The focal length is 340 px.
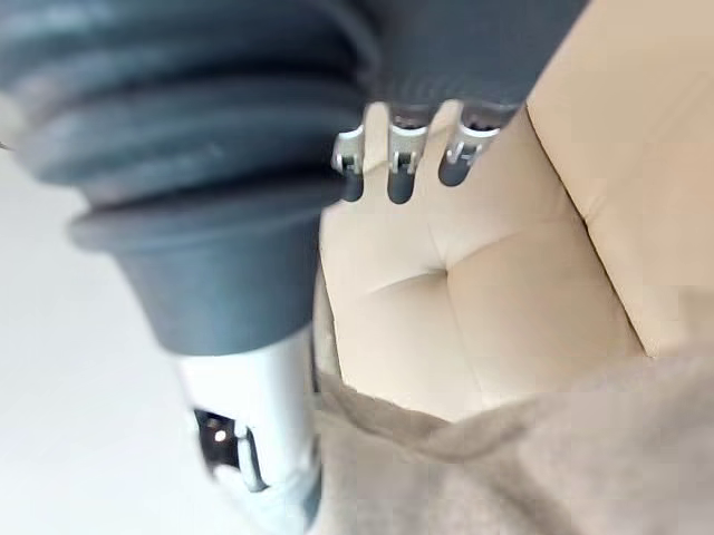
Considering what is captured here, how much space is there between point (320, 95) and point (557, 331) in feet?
1.277

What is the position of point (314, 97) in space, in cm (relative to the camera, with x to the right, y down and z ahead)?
(-0.5, -2.8, 5.2)

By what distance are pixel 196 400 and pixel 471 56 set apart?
0.288ft

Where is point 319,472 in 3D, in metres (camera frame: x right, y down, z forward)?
(-0.007, 0.051, 0.089)

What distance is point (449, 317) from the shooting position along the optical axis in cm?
43.1

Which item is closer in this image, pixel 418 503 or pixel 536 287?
pixel 418 503

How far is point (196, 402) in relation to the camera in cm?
7.2

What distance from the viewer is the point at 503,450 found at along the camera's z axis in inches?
4.35

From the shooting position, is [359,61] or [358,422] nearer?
[359,61]

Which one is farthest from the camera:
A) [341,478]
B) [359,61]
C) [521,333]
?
[521,333]

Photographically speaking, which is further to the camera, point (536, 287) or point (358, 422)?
point (536, 287)

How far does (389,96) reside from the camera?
0.231ft

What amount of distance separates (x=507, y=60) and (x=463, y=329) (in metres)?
0.380

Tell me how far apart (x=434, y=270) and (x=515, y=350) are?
0.478 ft

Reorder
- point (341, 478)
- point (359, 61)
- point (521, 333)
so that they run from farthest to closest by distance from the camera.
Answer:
point (521, 333) > point (341, 478) > point (359, 61)

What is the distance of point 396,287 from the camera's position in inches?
19.39

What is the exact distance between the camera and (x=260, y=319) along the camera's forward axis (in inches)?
2.53

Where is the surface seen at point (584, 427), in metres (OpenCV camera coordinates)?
(0.082, 0.051, 0.116)

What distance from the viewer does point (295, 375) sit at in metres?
0.072

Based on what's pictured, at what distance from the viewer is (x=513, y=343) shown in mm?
375

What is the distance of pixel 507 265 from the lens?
0.409 metres

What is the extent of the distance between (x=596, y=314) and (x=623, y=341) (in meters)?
0.033

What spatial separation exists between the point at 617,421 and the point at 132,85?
6.52 inches
